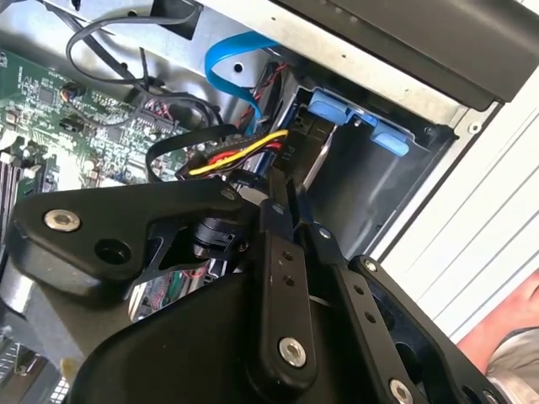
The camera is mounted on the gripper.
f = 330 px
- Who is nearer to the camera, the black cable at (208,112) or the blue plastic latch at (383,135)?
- Looks like the blue plastic latch.
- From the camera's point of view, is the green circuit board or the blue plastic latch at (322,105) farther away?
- The green circuit board is the more distant one.
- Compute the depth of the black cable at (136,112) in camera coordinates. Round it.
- The camera is 11 inches from the black cable at (136,112).
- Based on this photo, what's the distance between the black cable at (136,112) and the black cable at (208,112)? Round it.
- roughly 2 inches
